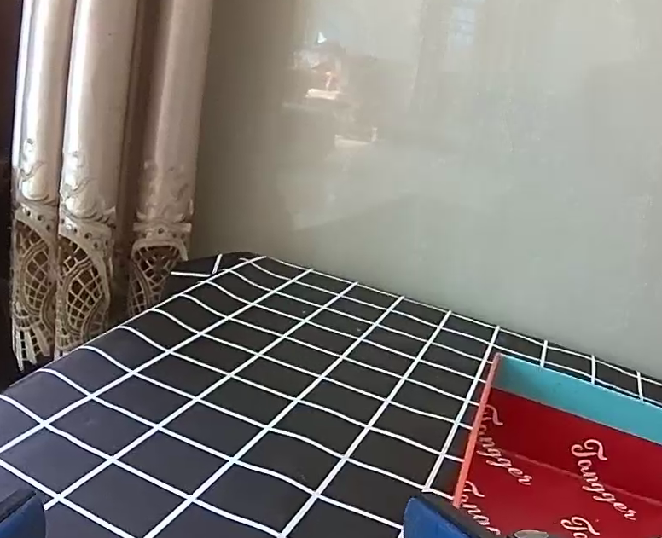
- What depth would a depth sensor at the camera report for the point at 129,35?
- Approximately 515 mm.
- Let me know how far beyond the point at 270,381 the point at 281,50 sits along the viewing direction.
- Approximately 226 mm.
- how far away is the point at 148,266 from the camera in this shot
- Approximately 595 mm.
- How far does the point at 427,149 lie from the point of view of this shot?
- Approximately 582 mm.
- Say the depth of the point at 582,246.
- Approximately 549 mm.
